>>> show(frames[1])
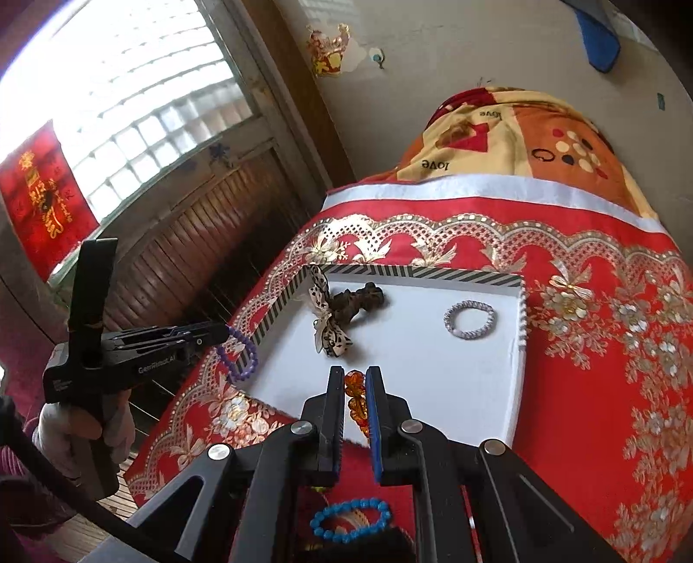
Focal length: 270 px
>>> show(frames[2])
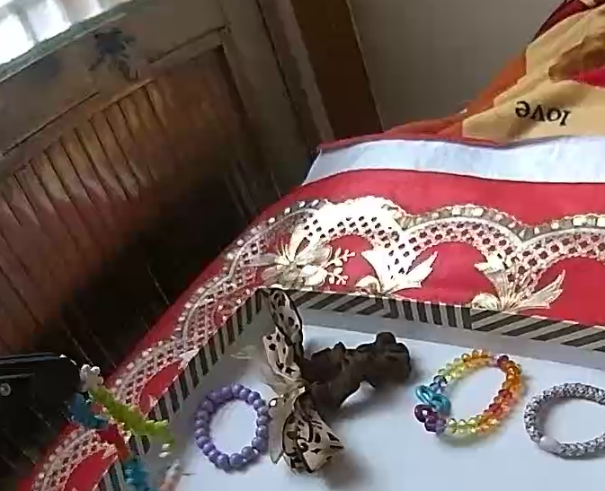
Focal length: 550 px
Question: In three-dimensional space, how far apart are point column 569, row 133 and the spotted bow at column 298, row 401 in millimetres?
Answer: 341 millimetres.

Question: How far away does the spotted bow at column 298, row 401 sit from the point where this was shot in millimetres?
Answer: 344 millimetres.

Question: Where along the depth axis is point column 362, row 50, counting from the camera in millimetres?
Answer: 894 millimetres.

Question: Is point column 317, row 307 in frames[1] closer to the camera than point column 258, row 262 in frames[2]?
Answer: Yes.

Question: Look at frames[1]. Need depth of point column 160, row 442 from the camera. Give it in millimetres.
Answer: 324 millimetres.

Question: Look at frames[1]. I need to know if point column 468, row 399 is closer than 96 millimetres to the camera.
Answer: No.

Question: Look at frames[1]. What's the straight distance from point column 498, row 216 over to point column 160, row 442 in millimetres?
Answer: 657 millimetres.

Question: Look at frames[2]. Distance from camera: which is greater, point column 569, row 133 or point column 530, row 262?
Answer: Point column 569, row 133.

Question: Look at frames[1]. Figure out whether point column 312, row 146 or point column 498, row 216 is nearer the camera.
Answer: Point column 498, row 216.

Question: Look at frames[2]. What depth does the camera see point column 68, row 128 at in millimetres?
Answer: 577 millimetres.

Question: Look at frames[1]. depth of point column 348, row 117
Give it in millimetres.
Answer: 675 millimetres.

